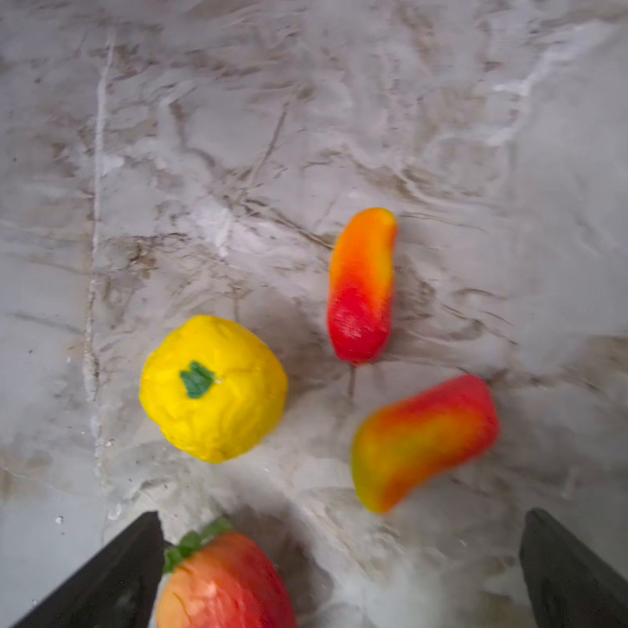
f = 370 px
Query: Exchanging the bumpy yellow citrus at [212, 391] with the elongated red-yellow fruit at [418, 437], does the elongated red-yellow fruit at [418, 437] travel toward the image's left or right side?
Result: left
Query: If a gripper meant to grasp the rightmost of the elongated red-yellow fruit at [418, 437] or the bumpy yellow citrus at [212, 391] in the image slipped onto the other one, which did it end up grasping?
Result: the bumpy yellow citrus
